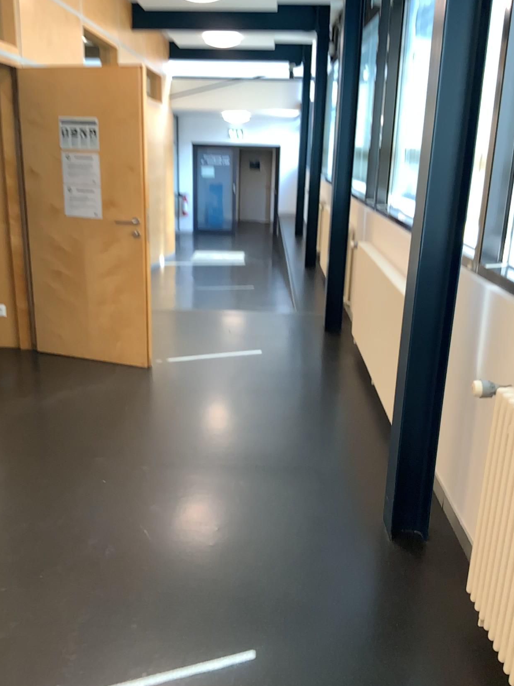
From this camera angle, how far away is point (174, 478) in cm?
320

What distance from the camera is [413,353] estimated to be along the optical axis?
256 centimetres

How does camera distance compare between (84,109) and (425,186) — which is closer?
(425,186)

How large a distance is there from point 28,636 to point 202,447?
1.52 m

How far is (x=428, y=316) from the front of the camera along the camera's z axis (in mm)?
2514

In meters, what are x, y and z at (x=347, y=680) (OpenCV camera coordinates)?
(0.28, 1.02, 2.01)

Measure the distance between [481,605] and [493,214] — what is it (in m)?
1.51

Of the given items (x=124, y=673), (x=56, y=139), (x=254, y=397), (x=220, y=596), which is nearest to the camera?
(x=124, y=673)

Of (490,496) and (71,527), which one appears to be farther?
(71,527)

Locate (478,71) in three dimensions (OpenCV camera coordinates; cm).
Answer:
(79, -97, 238)

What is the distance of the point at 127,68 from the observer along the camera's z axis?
4.31 metres

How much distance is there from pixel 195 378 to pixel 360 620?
251cm

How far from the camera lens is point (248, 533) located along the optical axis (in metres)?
2.76

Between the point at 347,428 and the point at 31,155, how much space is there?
289cm

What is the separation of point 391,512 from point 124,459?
4.49ft

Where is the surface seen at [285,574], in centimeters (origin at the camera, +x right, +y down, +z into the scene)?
(11, 87, 251)

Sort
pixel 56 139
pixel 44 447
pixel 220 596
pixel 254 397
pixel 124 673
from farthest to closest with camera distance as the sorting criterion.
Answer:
pixel 56 139, pixel 254 397, pixel 44 447, pixel 220 596, pixel 124 673

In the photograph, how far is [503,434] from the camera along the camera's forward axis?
6.62 feet

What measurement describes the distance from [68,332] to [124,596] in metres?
2.93

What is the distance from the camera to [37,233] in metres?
4.79

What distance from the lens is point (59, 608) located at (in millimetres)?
2262

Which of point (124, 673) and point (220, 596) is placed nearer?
point (124, 673)

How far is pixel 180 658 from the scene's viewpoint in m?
2.07
